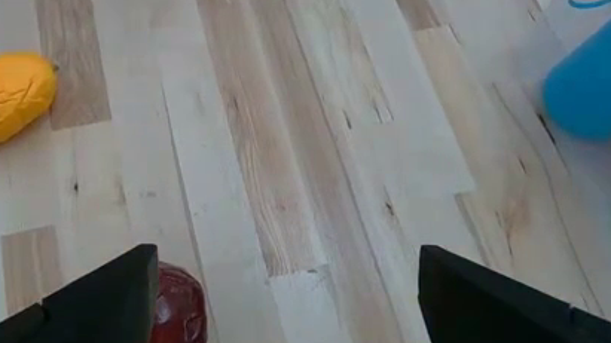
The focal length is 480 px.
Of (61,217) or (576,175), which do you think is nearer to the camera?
(61,217)

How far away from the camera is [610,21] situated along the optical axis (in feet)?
1.19

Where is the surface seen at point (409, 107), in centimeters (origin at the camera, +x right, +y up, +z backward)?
(8.3, 5.2, -41.0)

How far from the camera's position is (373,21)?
1.434 ft

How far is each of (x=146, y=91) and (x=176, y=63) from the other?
0.04 meters

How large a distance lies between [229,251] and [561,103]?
28.9cm

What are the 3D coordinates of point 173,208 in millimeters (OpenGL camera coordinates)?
(-97, -27, -343)

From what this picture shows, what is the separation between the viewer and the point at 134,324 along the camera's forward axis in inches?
3.36

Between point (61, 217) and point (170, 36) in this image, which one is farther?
point (170, 36)

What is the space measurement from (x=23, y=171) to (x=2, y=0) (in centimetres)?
16.0

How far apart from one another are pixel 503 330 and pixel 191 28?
0.38m

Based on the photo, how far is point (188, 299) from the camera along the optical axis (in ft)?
0.86

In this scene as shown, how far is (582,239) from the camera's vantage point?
39.4 cm

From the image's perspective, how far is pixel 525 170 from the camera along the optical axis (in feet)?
1.34

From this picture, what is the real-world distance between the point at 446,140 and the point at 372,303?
5.81 inches

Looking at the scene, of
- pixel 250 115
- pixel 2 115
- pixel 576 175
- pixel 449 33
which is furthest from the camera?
pixel 449 33

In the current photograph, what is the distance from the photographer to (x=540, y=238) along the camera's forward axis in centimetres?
38.8

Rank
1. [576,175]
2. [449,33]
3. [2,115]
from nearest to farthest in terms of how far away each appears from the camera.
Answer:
[2,115] → [576,175] → [449,33]

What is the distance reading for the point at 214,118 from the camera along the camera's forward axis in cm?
37.6

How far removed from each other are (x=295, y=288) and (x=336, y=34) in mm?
221

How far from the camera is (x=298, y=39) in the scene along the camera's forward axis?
0.42 m

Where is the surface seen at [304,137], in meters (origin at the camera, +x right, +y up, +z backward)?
(-0.003, 0.027, -0.383)

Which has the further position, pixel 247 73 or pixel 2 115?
pixel 247 73
